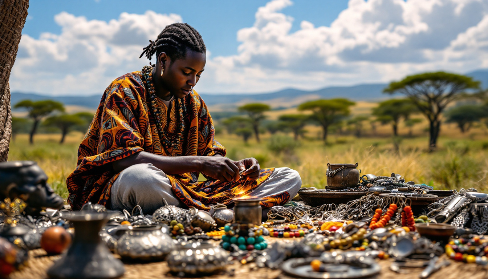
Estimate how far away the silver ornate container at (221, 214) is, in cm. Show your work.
Opposite edges: (209, 211), (233, 211)
Real size: about 20.5 cm
Size in the image = 233 - 209 = 24 px
Focal length: about 430 px
Depth = focal length * real size / size in the image = 430 * 20.5 / 24 = 367.3 cm
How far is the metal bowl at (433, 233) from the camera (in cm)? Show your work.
Opposite edges: (415, 224), (455, 230)
Real size: about 25.9 cm
Size in the image = sqrt((455 - 415)^2 + (230 - 224)^2) = 40 px
Depth = focal length * real size / size in the image = 430 * 25.9 / 40 = 278.4 cm
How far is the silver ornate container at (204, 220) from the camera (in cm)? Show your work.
Opposite edges: (194, 216), (216, 225)
Real size: about 19.0 cm
Size in the image = sqrt((216 - 194)^2 + (225 - 216)^2) = 24 px
Depth = focal length * real size / size in the image = 430 * 19.0 / 24 = 340.4 cm
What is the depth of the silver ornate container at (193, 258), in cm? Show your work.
Opposite edges: (167, 261), (228, 254)
Real size: about 31.7 cm
Size in the image = sqrt((228 - 167)^2 + (261 - 254)^2) = 61 px
Depth = focal length * real size / size in the image = 430 * 31.7 / 61 = 223.5 cm
